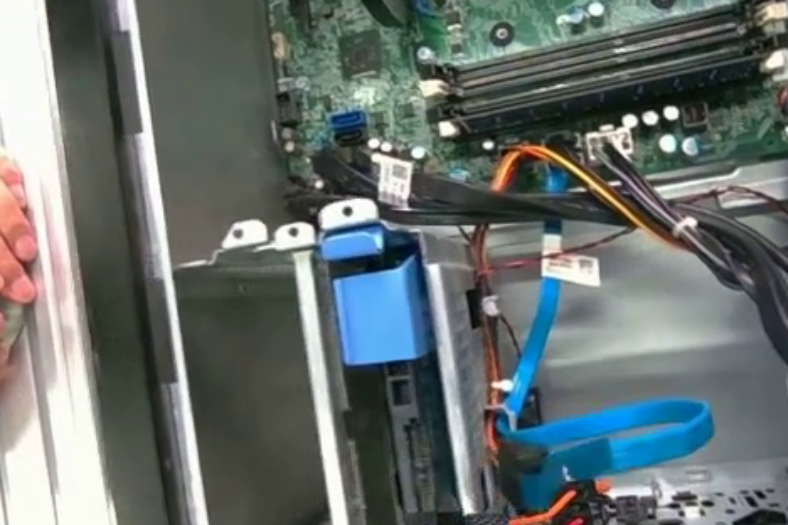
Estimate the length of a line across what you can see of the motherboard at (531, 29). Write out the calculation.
True span ≈ 24.7 cm
Edges: (271, 29), (787, 29)
Span in pixels = 787 - 271 = 516 px
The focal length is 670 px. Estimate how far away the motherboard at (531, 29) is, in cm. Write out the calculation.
Depth = focal length · true span / span in pixels = 670 · 24.7 / 516 = 32.1 cm
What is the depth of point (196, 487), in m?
0.200
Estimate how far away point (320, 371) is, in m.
0.203
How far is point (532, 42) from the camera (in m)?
0.322
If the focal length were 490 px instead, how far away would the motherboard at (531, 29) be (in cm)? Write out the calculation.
Depth = focal length · true span / span in pixels = 490 · 24.7 / 516 = 23.5 cm
